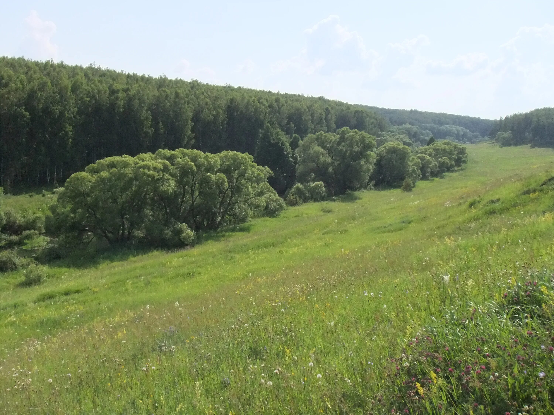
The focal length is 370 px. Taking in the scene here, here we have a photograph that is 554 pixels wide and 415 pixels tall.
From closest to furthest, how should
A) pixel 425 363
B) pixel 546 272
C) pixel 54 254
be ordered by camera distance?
pixel 425 363 < pixel 546 272 < pixel 54 254

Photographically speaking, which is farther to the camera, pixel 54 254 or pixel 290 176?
pixel 290 176

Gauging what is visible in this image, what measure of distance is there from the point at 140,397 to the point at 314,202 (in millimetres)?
49290

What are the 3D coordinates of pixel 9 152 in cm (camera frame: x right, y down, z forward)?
(-3681, -755, 5066)

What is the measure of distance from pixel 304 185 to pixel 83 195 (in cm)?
3392

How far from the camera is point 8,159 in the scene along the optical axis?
50562 mm

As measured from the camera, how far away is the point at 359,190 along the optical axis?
6450cm

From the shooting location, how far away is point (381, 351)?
14.2 feet

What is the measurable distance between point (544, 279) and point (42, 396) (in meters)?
7.49

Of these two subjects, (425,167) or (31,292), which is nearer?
(31,292)

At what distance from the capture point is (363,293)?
7500 millimetres

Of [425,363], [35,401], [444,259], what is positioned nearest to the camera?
[425,363]

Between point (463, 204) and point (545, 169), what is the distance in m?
16.9

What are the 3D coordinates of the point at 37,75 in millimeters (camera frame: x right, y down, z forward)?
(-36417, -20051, 55938)

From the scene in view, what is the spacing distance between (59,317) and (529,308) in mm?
15883

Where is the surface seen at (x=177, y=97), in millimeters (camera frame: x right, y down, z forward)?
(-19184, -21258, 71375)

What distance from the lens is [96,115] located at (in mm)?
61375

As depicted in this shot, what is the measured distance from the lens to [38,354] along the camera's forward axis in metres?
9.44

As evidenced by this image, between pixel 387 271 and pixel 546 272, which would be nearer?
pixel 546 272

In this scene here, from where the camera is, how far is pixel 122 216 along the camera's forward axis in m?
33.4

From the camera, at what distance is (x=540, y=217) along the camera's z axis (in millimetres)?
11484

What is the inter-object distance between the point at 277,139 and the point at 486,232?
194 ft

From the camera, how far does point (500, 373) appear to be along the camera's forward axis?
122 inches
